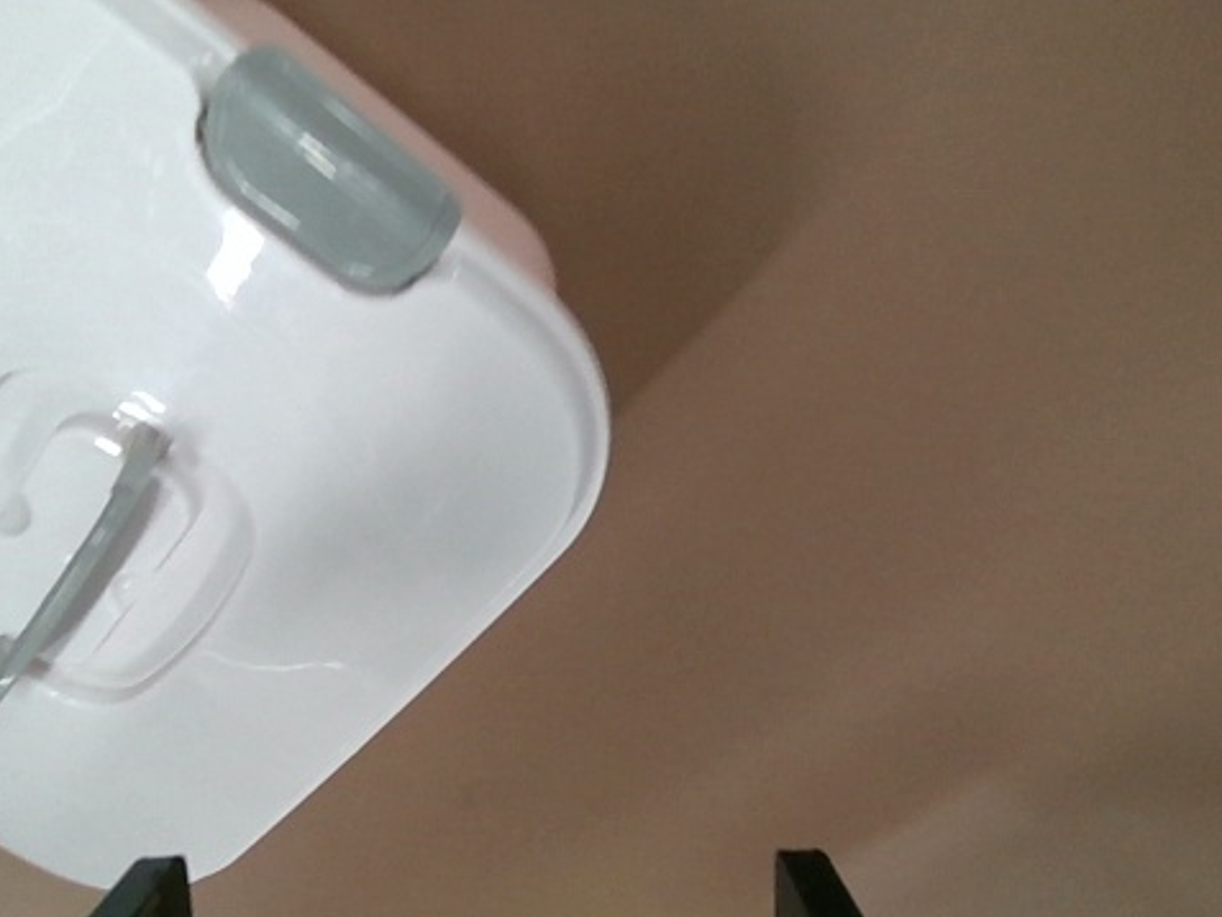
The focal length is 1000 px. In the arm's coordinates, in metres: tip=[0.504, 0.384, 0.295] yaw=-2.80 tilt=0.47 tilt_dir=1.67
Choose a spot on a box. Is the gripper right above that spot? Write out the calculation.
Box: at (316, 559)
Spot straight below the gripper: (565, 442)
Error right in the image ≈ -0.080 m
Error up in the image ≈ -0.047 m
Image right, in the arm's axes = (cos(yaw), sin(yaw)) = (cos(-2.80), sin(-2.80)) = (-0.942, -0.335)
Image up, in the arm's axes = (-sin(yaw), cos(yaw)) = (0.335, -0.942)
Move = error right * image right + error up * image up = -0.080 * (-0.942, -0.335) + (-0.047) * (0.335, -0.942) = (0.060, 0.071) m
New position = tip + move = (0.504, 0.384) + (0.060, 0.071) = (0.564, 0.455) m
Length of the move = sqrt(0.060^2 + 0.071^2) = 0.093 m
Lined up (within 0.02 m)? 0.093 >= 0.02, so no
